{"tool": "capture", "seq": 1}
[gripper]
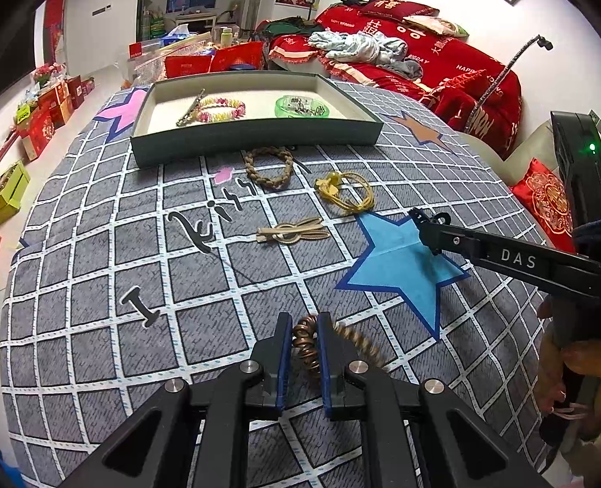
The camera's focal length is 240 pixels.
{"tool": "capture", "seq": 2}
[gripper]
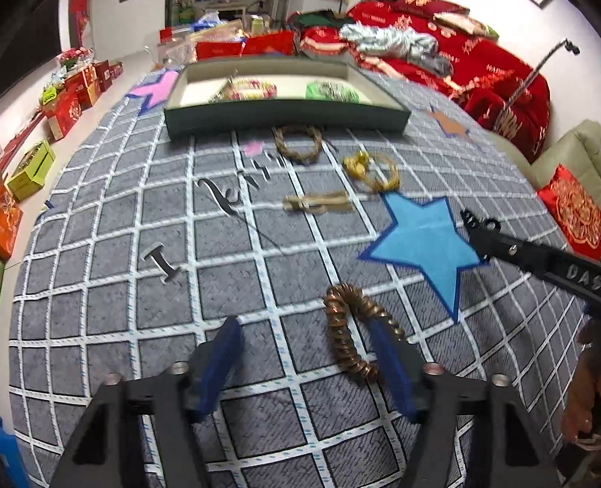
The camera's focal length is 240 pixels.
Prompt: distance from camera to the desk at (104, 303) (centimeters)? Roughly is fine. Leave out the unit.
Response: 12

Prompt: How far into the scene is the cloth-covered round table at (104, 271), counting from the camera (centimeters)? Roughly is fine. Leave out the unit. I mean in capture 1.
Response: 13

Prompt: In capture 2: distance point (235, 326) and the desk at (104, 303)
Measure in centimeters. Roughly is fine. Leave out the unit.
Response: 10

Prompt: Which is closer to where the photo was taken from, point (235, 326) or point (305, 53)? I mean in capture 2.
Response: point (235, 326)

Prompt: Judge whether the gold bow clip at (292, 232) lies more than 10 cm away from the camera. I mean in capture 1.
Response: yes

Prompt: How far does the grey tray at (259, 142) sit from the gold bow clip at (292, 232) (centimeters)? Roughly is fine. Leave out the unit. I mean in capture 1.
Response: 12

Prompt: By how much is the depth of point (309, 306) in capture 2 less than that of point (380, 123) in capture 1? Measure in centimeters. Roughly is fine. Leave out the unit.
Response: 13

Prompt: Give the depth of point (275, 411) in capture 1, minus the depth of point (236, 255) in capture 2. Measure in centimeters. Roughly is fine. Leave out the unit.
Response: -9

